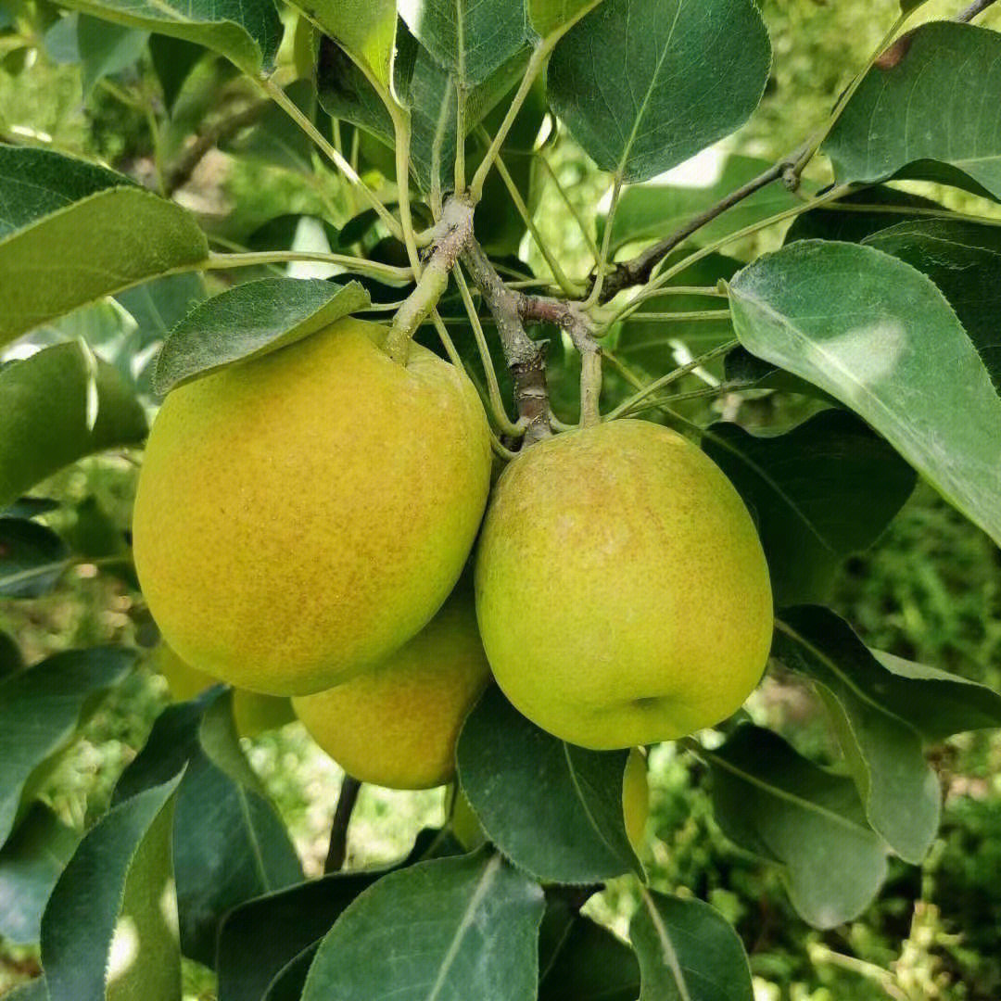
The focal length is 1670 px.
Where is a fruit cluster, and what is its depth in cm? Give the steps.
Position in the image: (388, 539)
Edges: (138, 489), (768, 635)
Apparent size = sqrt((768 - 138)**2 + (635 - 489)**2) = 647 px
Actual size ~ 13.6 cm
Distance from the camera = focal length * actual size / apparent size = 1670 * 13.6 / 647 = 35.1 cm
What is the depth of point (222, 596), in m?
0.345
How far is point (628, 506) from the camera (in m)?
0.351
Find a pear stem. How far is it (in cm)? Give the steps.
Position in the image: (432, 276)
Edges: (393, 359), (467, 202)
Apparent size = sqrt((467 - 393)**2 + (359 - 202)**2) = 174 px
Actual size ~ 3.8 cm
Distance from the camera = focal length * actual size / apparent size = 1670 * 3.8 / 174 = 36.5 cm
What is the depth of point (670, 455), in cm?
36.4
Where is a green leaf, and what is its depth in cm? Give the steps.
Position in the image: (212, 818)
Edges: (188, 703), (214, 961)
Apparent size = sqrt((214 - 188)**2 + (961 - 703)**2) = 259 px
Actual size ~ 7.6 cm
Distance from the camera = focal length * actual size / apparent size = 1670 * 7.6 / 259 = 49.0 cm
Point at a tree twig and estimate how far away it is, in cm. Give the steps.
Position in the image: (692, 226)
Edges: (601, 297), (804, 146)
Apparent size = sqrt((804 - 601)**2 + (297 - 146)**2) = 253 px
Actual size ~ 6.7 cm
Distance from the camera = focal length * actual size / apparent size = 1670 * 6.7 / 253 = 44.2 cm
